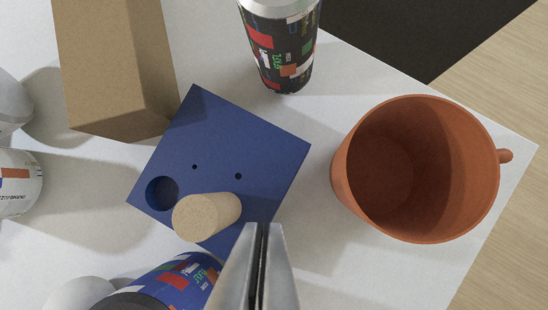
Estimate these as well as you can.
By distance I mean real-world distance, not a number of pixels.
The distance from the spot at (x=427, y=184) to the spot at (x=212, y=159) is 18.2cm.
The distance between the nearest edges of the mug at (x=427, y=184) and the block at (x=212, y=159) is 2.1cm.
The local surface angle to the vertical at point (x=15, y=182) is 0 degrees.
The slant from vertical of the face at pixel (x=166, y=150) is 90 degrees.
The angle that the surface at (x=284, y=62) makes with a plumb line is 0 degrees.
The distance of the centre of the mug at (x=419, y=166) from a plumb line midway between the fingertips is 9.0cm.
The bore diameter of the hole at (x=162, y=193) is 3.0cm.
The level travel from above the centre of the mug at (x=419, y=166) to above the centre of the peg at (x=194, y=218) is 13.3cm.
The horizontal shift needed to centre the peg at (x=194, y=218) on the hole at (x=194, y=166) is 4.3cm.
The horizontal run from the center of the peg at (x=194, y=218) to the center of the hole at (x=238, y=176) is 2.8cm.
